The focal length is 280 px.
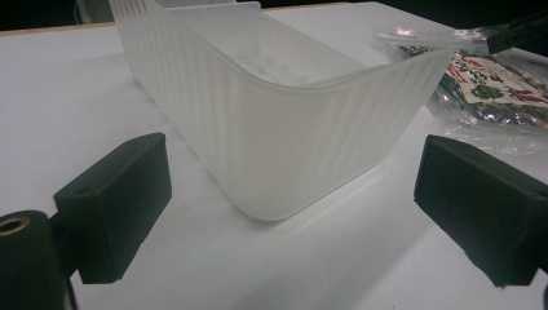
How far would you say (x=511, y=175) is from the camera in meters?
0.07

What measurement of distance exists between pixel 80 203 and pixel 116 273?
1.9 cm

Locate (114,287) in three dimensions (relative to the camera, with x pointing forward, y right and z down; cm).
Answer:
(12.5, -7.2, 6.0)

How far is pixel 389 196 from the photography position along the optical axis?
0.19 metres

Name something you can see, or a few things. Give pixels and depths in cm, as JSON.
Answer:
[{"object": "frosted plastic tub", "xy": [272, 129], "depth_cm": 10.5}]

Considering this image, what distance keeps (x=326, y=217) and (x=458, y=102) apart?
0.21 m

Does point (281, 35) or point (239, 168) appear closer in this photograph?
point (239, 168)

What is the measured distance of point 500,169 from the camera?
0.227ft

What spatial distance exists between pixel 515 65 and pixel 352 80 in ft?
1.42

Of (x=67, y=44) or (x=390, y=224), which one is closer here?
(x=390, y=224)

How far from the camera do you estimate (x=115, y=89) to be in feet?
0.81

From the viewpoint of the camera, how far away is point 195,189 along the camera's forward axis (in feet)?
0.57

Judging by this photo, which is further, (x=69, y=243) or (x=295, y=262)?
(x=295, y=262)

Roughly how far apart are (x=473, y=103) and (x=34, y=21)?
2.19m

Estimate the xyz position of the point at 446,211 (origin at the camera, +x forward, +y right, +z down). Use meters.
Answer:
(0.082, 0.051, 0.016)

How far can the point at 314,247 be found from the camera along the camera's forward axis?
5.97 inches

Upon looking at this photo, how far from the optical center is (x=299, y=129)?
106mm

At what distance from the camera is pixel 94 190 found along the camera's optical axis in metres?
0.06
